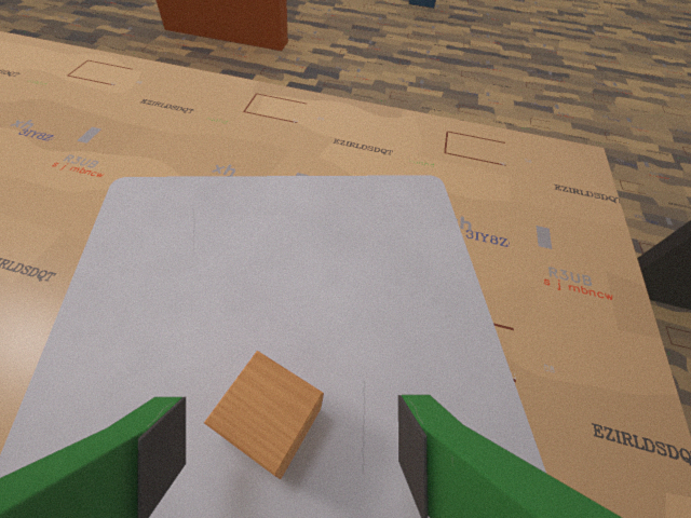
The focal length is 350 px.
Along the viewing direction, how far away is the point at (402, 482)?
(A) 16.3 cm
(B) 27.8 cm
A
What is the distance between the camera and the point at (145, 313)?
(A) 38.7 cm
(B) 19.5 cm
B
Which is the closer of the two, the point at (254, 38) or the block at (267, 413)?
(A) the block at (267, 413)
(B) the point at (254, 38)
A
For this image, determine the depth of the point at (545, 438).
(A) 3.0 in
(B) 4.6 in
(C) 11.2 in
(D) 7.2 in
D
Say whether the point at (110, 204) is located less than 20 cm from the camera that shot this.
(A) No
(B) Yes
A
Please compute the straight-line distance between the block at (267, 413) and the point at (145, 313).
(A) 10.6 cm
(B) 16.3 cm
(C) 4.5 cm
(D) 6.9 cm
A
